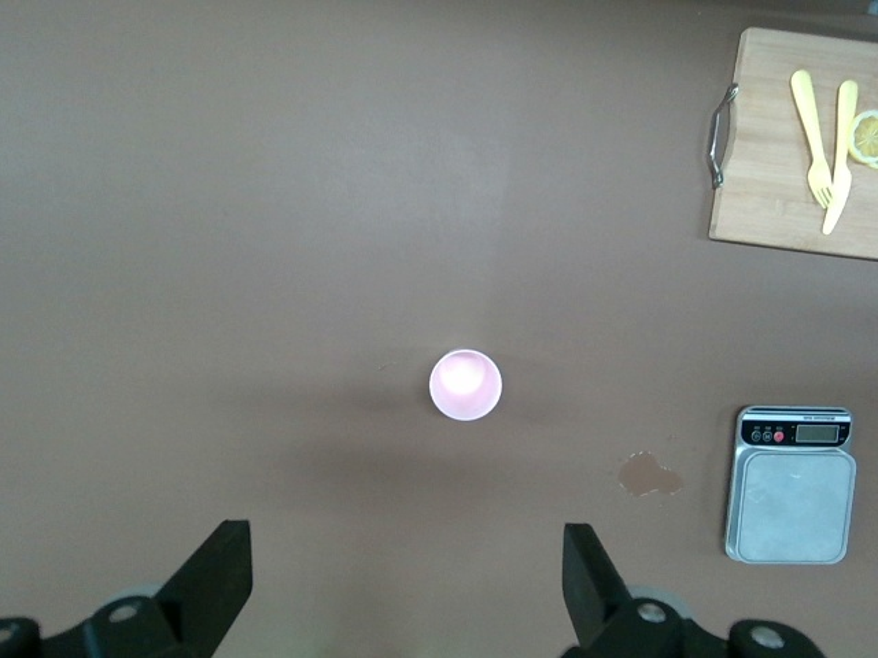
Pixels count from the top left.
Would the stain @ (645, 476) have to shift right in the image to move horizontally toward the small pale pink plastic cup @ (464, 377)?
no

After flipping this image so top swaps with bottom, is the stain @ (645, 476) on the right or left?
right

